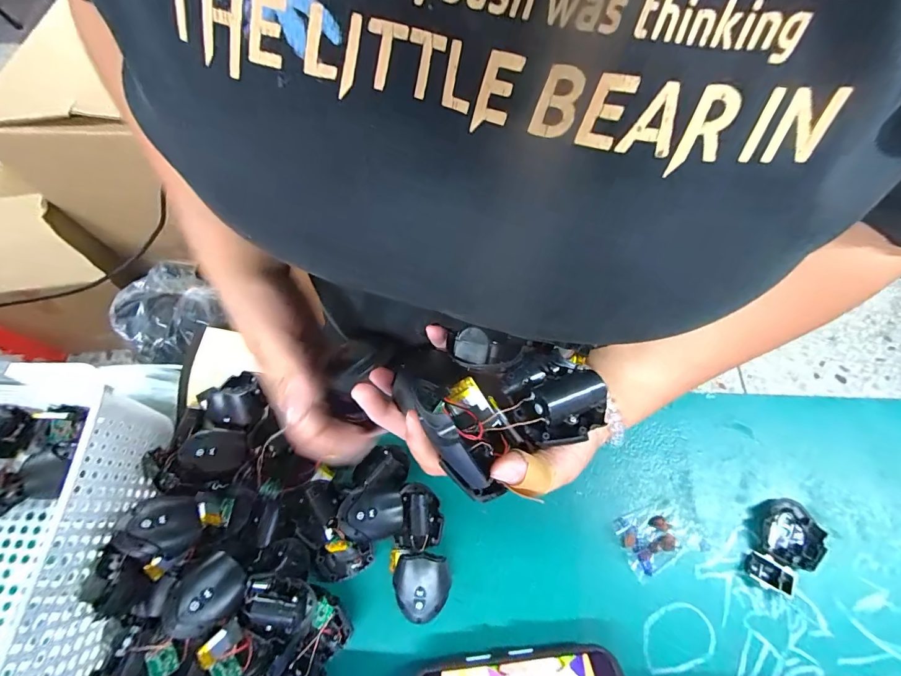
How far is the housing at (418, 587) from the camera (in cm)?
37.4
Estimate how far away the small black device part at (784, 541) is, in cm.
38.7
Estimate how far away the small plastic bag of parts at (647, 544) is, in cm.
39.5
